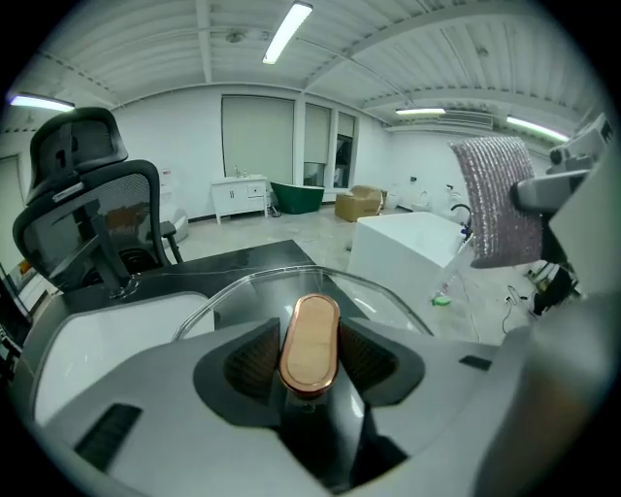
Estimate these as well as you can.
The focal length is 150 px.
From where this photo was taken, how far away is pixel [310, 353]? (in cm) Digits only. 7.5
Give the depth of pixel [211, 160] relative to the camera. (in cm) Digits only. 225.2
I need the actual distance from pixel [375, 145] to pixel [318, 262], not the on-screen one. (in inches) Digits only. 176.4
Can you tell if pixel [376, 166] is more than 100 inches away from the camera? Yes
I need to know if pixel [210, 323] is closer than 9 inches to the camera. Yes
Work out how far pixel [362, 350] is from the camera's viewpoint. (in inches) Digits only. 3.0
